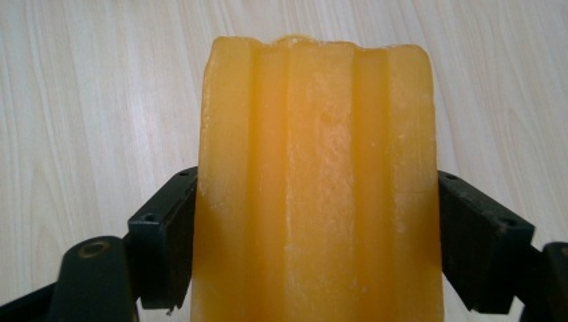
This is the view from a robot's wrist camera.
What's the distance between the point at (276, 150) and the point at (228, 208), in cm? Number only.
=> 2.0
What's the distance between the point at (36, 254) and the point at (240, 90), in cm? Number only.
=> 21.5
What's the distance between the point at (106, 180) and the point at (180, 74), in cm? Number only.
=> 9.3
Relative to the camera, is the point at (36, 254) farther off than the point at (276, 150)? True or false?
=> True
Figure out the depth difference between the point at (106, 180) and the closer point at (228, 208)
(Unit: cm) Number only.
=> 13.0
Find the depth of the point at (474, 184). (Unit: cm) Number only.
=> 21.7
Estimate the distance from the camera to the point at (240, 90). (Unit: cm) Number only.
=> 8.0
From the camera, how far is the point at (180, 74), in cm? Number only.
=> 21.7
